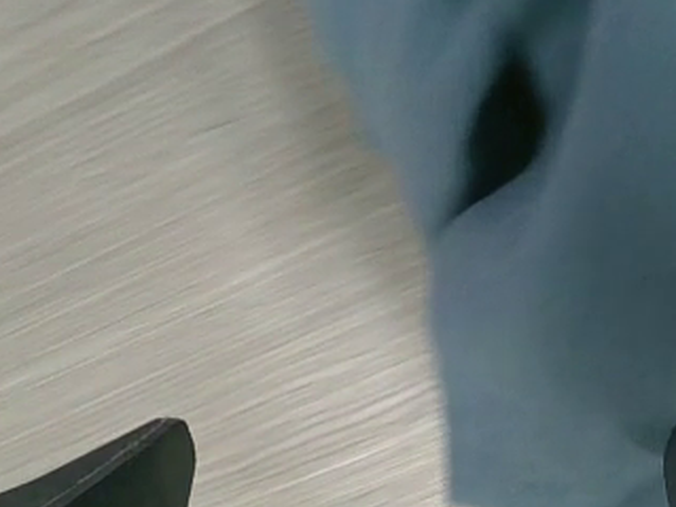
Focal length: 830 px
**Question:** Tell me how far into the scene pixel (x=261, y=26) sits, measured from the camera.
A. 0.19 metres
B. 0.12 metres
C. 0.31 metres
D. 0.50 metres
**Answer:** C

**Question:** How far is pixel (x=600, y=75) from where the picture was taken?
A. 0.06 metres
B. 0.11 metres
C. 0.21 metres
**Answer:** B

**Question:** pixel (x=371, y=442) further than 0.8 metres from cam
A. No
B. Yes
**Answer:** A

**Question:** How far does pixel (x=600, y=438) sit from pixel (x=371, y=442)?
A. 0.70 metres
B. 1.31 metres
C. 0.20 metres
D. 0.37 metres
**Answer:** C

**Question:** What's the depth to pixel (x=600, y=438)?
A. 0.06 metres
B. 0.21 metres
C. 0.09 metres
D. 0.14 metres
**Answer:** D

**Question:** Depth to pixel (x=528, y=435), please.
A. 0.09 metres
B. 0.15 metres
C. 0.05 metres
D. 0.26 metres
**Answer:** B

